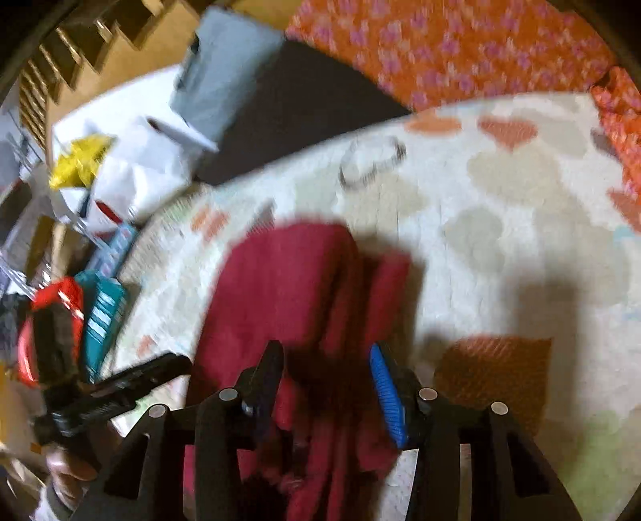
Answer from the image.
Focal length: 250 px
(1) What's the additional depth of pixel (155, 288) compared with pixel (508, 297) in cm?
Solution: 36.3
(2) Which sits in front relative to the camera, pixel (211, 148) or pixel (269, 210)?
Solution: pixel (269, 210)
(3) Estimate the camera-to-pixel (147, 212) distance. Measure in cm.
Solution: 63.9
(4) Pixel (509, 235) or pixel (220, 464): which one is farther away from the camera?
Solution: pixel (509, 235)
